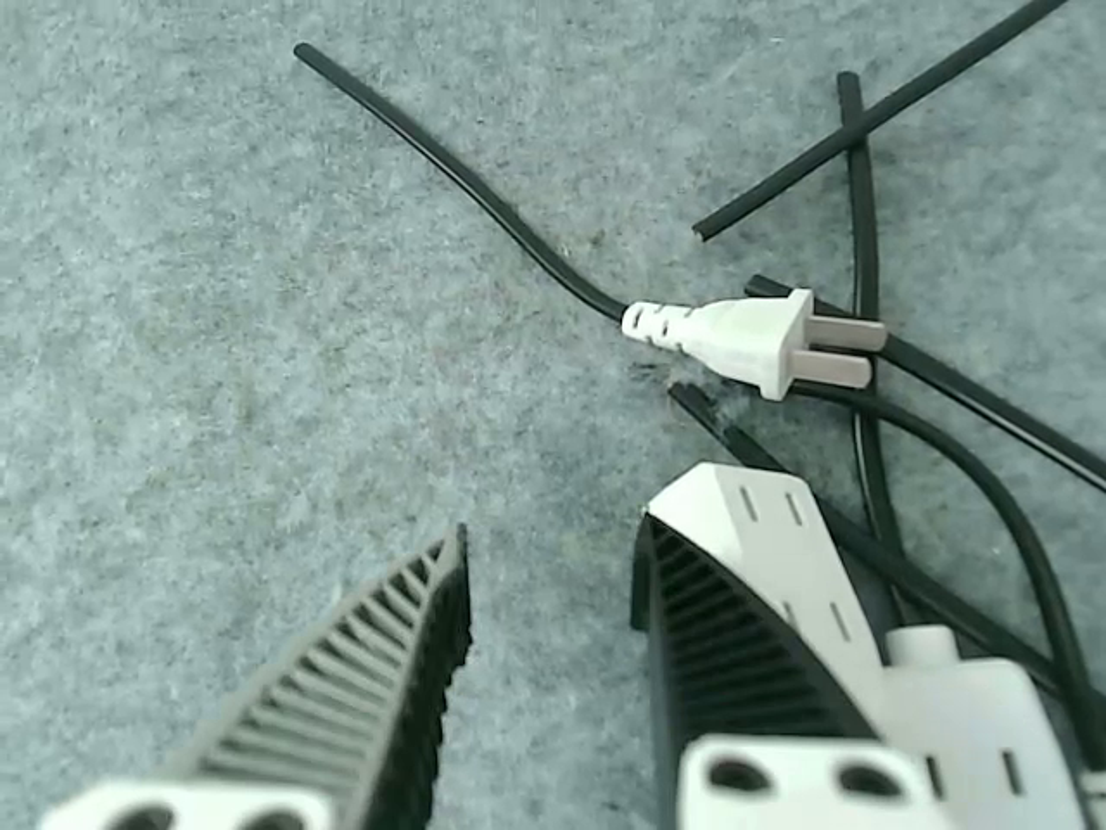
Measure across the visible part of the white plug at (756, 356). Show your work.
Physical size ≈ 1.9 cm
Endpoints: (751, 300), (759, 388)
Size in pixels = sqrt((759 - 751)^2 + (388 - 300)^2) = 88 px
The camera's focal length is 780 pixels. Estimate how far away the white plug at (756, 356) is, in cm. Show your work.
Depth = focal length * physical size / size in pixels = 780 * 1.9 / 88 = 16.8 cm
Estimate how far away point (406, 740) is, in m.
0.090
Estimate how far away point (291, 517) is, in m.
0.183
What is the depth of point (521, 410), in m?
0.181
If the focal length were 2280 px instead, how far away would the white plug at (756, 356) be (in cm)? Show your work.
Depth = focal length * physical size / size in pixels = 2280 * 1.9 / 88 = 49.2 cm
